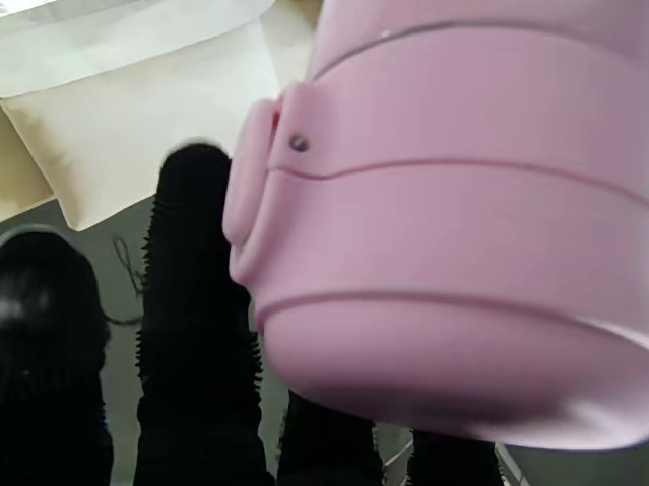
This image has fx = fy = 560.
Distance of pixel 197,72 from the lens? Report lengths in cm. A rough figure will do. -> 65 cm.
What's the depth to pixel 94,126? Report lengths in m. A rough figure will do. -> 0.59 m.
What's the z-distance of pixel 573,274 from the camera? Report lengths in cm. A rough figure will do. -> 7 cm.
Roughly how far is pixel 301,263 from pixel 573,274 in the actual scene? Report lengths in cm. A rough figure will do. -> 3 cm.
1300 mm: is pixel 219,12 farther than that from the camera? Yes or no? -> No.
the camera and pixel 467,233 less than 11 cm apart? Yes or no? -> Yes.
